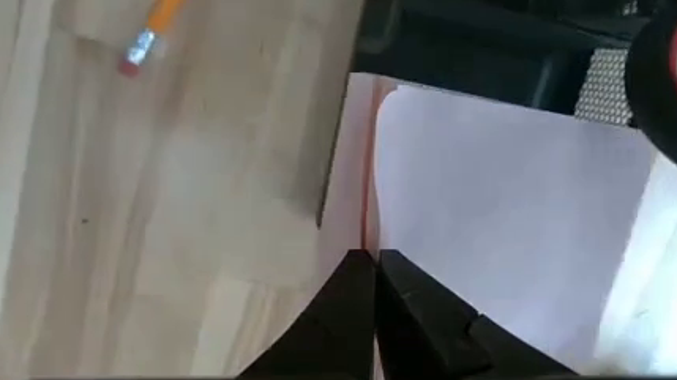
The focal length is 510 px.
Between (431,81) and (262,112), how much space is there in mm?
74

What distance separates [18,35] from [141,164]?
6.6 centimetres

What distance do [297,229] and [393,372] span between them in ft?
0.505

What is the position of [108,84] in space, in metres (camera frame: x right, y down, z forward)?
(-0.092, -0.042, 0.201)

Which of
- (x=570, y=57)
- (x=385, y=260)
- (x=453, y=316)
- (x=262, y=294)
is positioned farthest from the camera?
(x=262, y=294)

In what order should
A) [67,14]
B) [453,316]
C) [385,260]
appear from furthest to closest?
1. [67,14]
2. [385,260]
3. [453,316]

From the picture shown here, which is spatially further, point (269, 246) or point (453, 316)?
point (269, 246)

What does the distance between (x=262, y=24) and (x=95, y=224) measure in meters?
0.112

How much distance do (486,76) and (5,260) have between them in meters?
0.222

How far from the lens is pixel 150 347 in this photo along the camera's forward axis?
0.797 ft

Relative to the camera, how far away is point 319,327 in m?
0.071

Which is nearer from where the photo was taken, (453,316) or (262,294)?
(453,316)

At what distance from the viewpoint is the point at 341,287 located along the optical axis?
3.36 inches

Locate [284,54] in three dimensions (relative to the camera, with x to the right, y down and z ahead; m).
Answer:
(-0.022, -0.056, 0.210)

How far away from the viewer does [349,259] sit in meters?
0.099

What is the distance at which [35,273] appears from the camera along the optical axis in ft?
0.726

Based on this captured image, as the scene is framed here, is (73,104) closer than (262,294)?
Yes

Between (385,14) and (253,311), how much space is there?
0.148m

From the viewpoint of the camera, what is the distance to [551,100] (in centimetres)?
22.4

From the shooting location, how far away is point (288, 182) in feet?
0.748

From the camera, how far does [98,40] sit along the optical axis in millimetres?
196

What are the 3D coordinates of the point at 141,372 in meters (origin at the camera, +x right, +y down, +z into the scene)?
(-0.095, 0.088, 0.246)

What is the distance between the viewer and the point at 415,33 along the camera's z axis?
21.0cm
